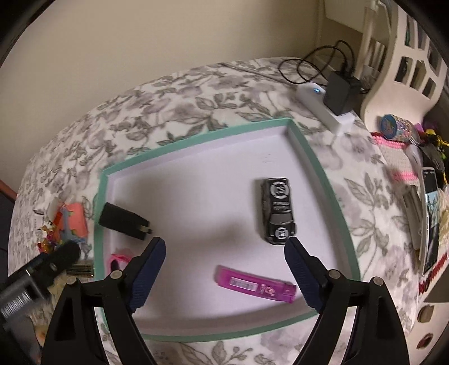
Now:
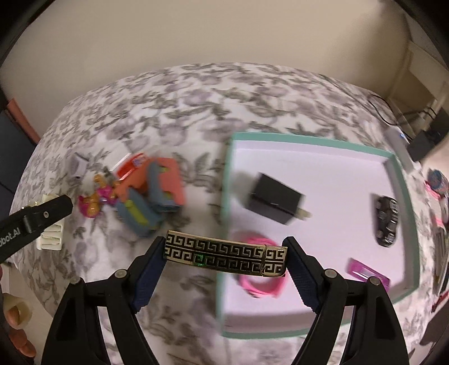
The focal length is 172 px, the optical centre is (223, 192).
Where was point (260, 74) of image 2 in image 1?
[152, 91]
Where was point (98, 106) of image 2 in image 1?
[46, 163]
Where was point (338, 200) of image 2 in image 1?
[199, 203]
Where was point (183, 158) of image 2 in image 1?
[87, 199]
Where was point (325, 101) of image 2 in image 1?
[210, 92]
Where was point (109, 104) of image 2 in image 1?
[52, 159]
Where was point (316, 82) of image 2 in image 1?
[208, 75]
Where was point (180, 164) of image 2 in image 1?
[85, 204]
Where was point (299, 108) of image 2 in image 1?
[174, 114]
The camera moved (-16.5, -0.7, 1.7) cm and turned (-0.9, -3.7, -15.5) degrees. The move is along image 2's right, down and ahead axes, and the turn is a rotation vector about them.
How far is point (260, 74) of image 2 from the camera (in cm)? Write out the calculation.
In image 1: (152, 91)
Lens distortion: too large to triangulate
Estimated depth ~ 32.7 cm
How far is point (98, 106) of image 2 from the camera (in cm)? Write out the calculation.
In image 1: (46, 163)
Lens distortion: too large to triangulate
Estimated depth ~ 35.4 cm
